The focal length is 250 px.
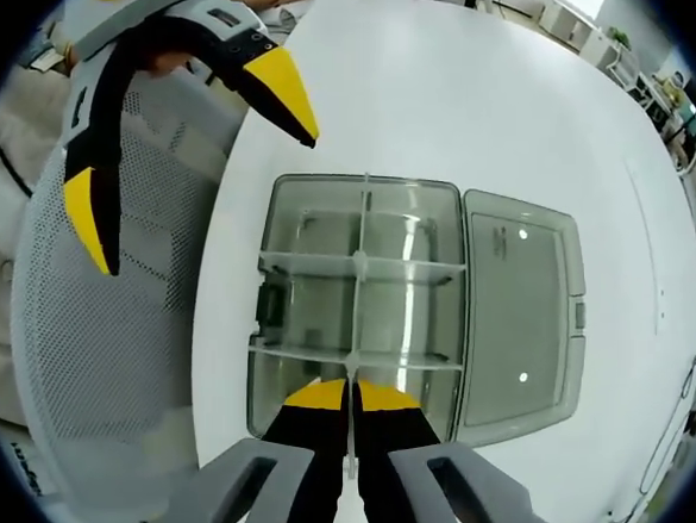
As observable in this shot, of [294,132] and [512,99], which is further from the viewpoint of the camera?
[512,99]

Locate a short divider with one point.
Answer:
(349, 453)

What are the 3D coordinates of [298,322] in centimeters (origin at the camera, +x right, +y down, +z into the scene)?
(-3.5, 4.2, 16.9)

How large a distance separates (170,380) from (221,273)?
0.389 ft

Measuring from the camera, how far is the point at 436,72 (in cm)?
22.8

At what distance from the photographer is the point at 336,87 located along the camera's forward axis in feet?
0.747

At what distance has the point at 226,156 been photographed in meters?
0.235

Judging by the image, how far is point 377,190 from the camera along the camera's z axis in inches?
5.95

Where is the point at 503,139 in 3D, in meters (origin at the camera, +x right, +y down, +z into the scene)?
(0.157, -0.124, 0.197)

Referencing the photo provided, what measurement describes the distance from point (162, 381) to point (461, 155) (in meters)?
0.337

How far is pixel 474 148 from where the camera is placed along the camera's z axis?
19.6 centimetres

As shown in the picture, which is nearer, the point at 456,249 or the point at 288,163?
the point at 456,249

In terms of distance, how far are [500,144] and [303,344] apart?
25.2 centimetres

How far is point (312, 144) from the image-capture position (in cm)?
9.5

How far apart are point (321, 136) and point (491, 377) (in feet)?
0.763

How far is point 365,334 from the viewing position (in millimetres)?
163

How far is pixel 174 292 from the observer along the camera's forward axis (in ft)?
0.642

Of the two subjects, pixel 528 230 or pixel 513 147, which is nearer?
pixel 528 230
